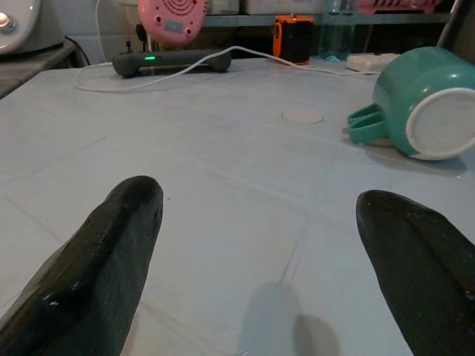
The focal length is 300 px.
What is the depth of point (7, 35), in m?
0.582
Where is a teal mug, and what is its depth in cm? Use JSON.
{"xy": [423, 109], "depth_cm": 22.6}
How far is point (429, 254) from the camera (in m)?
0.065
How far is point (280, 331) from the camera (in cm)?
13.7
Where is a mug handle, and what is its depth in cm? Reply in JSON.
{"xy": [367, 126], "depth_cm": 27.9}
